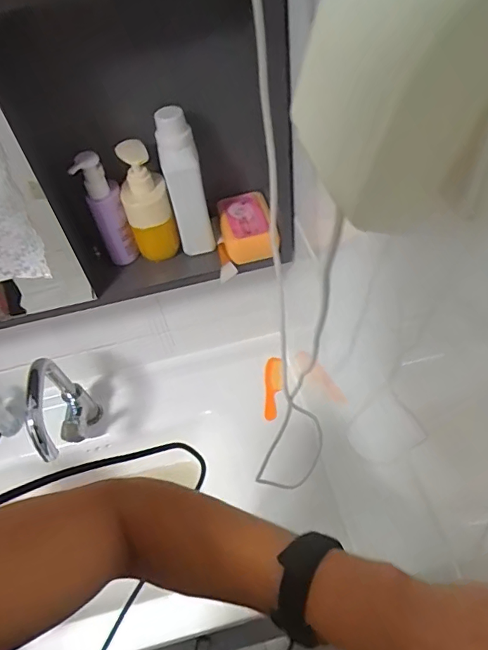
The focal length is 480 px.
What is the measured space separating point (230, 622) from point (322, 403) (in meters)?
0.388

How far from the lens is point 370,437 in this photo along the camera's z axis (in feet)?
2.268

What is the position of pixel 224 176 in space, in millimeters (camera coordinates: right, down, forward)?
(-35, -258, 827)

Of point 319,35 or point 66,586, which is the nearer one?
point 319,35

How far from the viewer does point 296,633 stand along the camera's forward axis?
31.4 cm

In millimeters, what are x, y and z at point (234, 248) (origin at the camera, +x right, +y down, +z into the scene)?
(-13, -101, 628)

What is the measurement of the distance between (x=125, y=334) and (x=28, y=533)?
0.575 metres

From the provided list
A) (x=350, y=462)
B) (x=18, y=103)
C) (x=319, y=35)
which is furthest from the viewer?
(x=350, y=462)

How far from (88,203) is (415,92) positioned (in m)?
0.508

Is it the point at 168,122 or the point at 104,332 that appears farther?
the point at 104,332

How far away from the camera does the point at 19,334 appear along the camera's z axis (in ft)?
2.599

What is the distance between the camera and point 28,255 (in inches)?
21.24

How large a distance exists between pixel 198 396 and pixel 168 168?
482mm

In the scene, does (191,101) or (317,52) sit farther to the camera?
(191,101)

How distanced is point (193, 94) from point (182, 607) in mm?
704

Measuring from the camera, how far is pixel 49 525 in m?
0.327

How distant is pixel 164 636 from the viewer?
68.4cm

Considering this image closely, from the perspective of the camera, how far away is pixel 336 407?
2.935 ft

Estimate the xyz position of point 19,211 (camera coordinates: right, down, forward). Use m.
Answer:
(-0.235, -0.118, 0.498)

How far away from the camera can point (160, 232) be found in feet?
2.086

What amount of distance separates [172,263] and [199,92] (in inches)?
8.90

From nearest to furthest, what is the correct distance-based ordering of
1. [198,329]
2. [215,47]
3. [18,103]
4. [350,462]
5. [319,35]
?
1. [319,35]
2. [215,47]
3. [18,103]
4. [350,462]
5. [198,329]

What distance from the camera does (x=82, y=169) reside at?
1.829 feet
